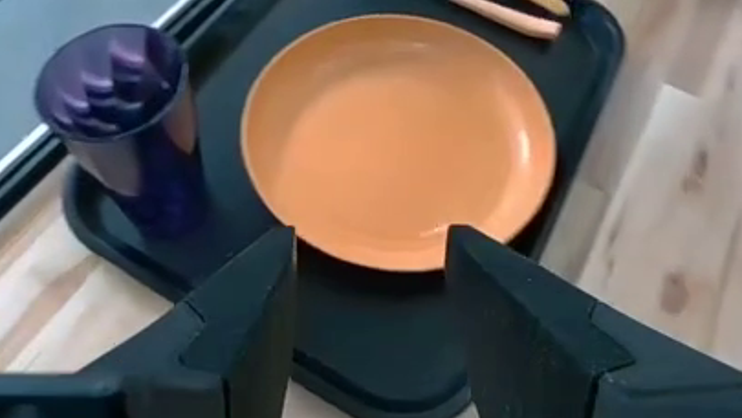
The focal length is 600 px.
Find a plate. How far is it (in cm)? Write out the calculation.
Location: (400, 145)
Opposite edges: (242, 143), (554, 143)
Size in pixels = 554 - 242 = 312 px
Actual size ≈ 25.3 cm
Depth = focal length · actual size / size in pixels = 600 · 25.3 / 312 = 48.7 cm
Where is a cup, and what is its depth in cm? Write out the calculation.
Location: (114, 99)
Opposite edges: (88, 171), (189, 86)
Size in pixels = √((189 - 88)² + (171 - 86)²) = 132 px
Actual size ≈ 7.8 cm
Depth = focal length · actual size / size in pixels = 600 · 7.8 / 132 = 35.5 cm
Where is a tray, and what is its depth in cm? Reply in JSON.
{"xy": [380, 358], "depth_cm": 41.7}
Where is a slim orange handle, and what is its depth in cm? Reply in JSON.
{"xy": [534, 26], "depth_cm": 57.6}
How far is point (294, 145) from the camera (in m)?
0.513
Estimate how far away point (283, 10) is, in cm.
61.5
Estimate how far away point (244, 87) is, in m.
0.558
